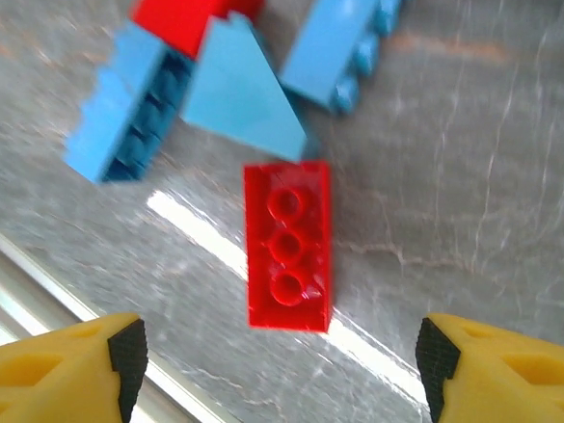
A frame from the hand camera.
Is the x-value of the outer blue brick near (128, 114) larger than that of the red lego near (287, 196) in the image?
no
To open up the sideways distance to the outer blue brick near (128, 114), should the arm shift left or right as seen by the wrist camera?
right
